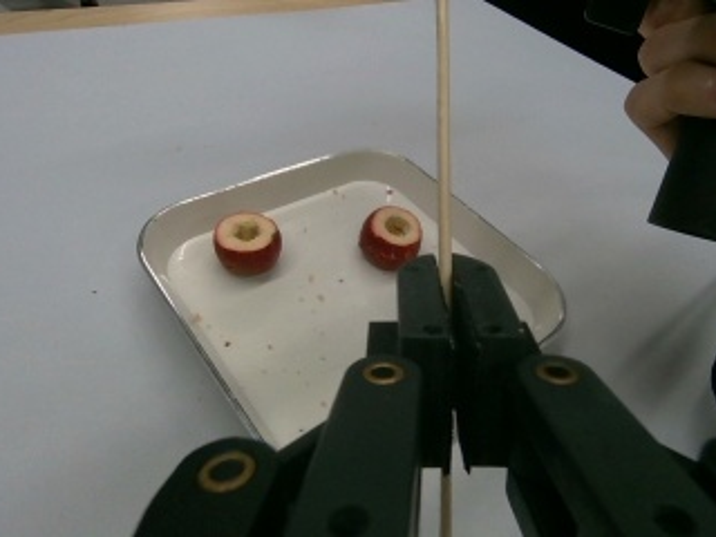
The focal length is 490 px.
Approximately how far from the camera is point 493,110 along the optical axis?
378 mm

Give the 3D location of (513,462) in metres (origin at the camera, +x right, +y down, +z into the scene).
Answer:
(0.024, 0.030, 0.073)

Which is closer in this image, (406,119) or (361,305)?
(361,305)

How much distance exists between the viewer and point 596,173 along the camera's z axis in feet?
1.088

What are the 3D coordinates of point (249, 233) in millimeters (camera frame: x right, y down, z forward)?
(-49, -16, 225)

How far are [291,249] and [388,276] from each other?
4.8cm

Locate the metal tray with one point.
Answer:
(191,341)

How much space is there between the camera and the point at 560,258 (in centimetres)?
26.3

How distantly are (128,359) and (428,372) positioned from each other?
0.499 ft

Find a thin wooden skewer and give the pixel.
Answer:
(444, 135)

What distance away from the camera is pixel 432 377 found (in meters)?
0.077

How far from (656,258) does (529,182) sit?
9.0 centimetres

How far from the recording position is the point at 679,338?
23.1 cm

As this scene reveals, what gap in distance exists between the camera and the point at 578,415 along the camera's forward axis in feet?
0.192

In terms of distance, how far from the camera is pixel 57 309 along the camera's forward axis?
0.668 feet

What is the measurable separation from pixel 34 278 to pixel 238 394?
0.110 m

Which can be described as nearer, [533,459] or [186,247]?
[533,459]

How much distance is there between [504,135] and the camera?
35.2 cm

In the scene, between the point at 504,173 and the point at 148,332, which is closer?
the point at 148,332
